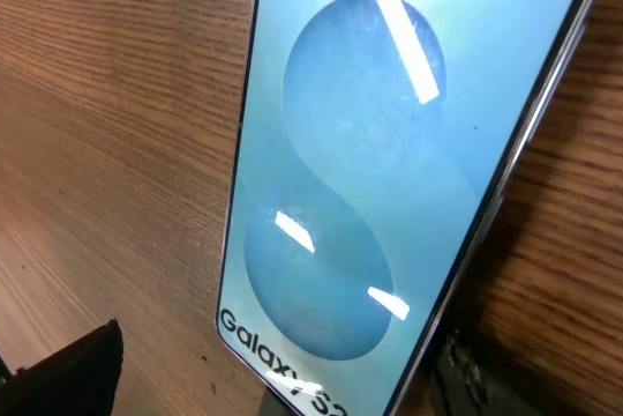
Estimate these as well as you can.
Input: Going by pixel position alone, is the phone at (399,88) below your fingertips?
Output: no
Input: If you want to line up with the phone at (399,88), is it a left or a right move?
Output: right
